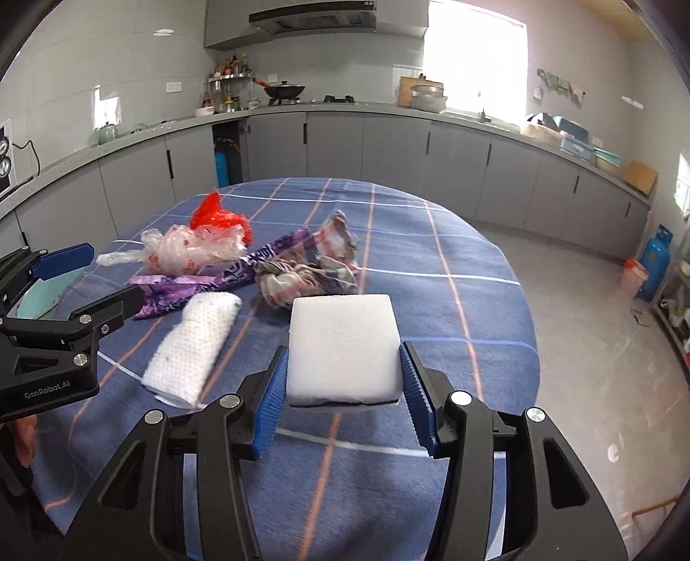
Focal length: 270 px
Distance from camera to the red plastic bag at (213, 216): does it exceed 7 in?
yep
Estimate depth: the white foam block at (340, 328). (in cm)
About 12.7 cm from the camera.
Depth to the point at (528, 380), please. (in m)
Its depth is about 0.157 m.
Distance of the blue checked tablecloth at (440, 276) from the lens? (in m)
Maybe 0.264 m.
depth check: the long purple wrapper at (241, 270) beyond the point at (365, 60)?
nope
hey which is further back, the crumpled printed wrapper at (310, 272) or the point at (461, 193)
Looks like the point at (461, 193).
